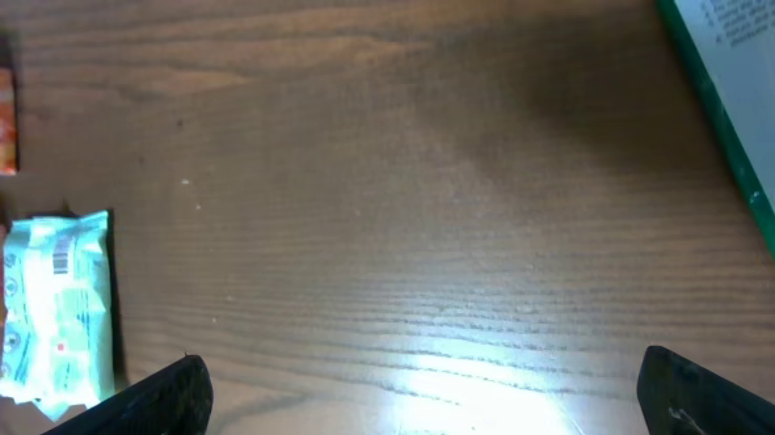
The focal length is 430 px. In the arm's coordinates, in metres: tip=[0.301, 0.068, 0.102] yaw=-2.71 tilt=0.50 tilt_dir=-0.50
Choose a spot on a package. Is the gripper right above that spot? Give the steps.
Package: at (57, 372)
Spot straight below the gripper: (490, 299)
Gap right in the picture ~ -0.272 m
Gap up in the picture ~ -0.060 m
Picture right, in the arm's axes = (cos(yaw), sin(yaw)) = (cos(-2.71), sin(-2.71)) = (-0.908, -0.418)
Picture up, in the arm's axes = (-sin(yaw), cos(yaw)) = (0.418, -0.908)
Move = gap right * picture right + gap up * picture up = -0.272 * (-0.908, -0.418) + (-0.060) * (0.418, -0.908) = (0.222, 0.168) m
New position = tip + move = (0.301, 0.068) + (0.222, 0.168) = (0.523, 0.236) m
Length of the move = sqrt(0.222**2 + 0.168**2) = 0.278 m
Lined up (within 0.02 m)? 0.278 >= 0.02, so no
